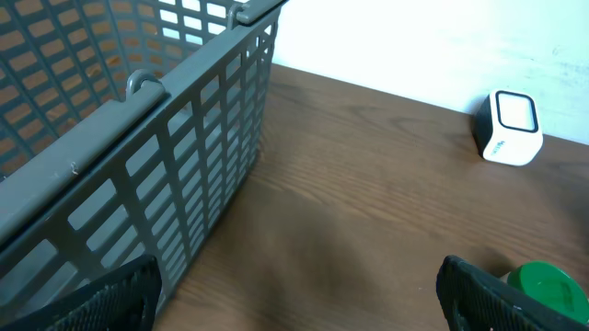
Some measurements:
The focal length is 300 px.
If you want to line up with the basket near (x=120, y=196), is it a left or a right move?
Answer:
left
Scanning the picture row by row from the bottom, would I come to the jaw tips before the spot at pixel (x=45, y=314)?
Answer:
no
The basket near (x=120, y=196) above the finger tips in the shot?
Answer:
yes
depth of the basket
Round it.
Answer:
6 inches
